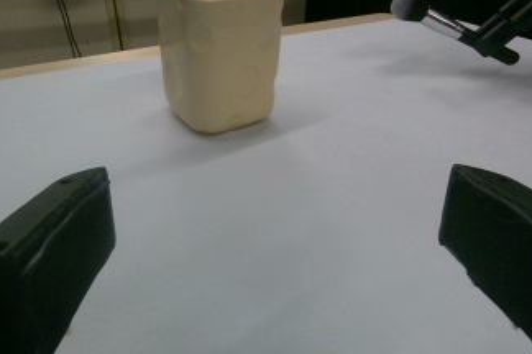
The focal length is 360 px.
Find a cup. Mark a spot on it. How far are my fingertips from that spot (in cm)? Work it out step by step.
Where the fingertips would meet: pixel (272, 181), depth ≈ 11.4 cm
Cup: pixel (220, 25), depth ≈ 24.4 cm
Forward = object depth - fingertip depth = 24.4 - 11.4 = 13.0 cm
Right of the fingertips ≈ -2.4 cm
Down from the fingertips ≈ -9.8 cm
Distance = √(forward² + right² + down²) = √(13.0² + (-2.4)² + (-9.8)²) = 16.5 cm
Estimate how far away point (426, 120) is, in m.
0.338
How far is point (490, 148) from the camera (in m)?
0.301
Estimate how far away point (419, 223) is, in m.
0.225
